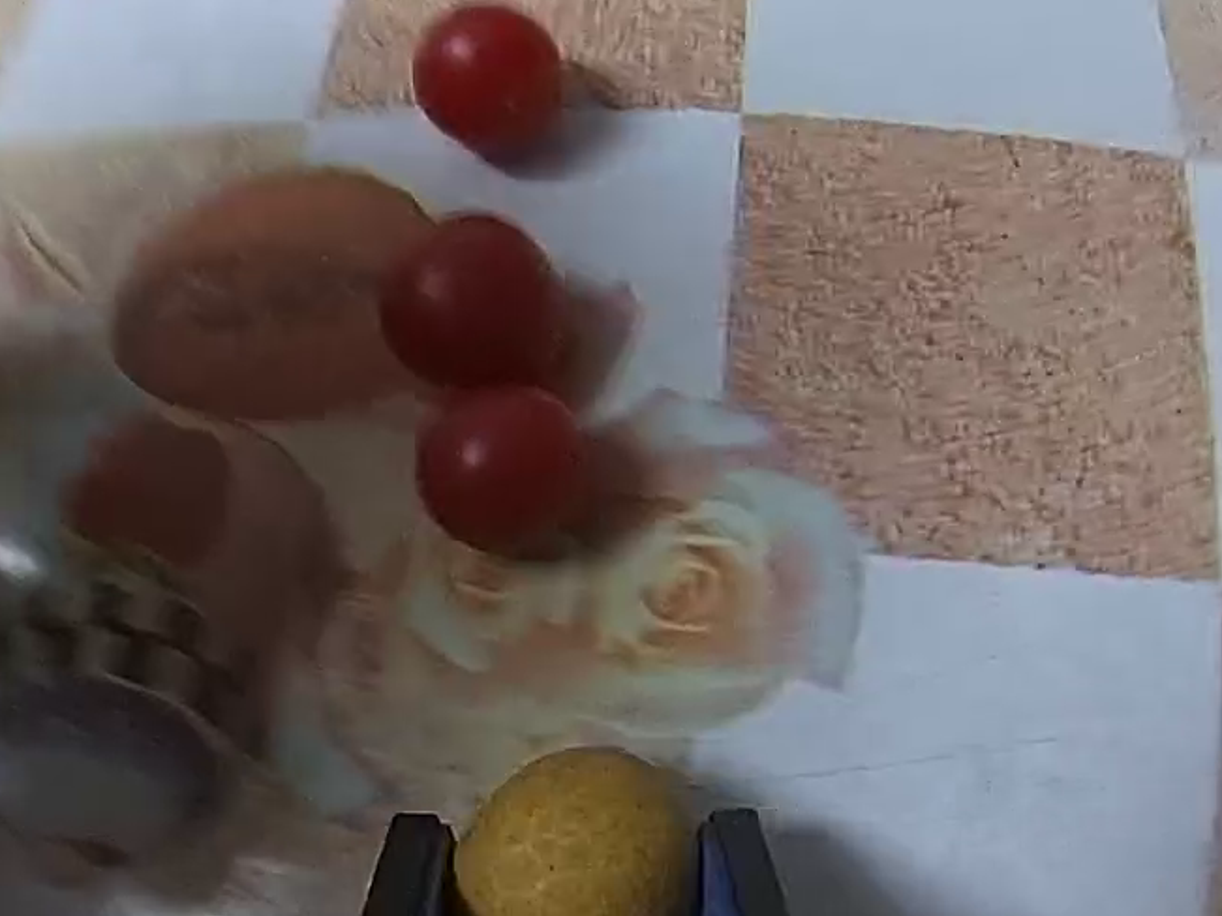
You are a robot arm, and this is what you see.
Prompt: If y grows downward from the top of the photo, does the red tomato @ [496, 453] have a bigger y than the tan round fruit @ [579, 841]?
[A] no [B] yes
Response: [A]

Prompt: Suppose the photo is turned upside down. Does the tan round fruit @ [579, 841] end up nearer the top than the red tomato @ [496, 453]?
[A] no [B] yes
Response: [B]

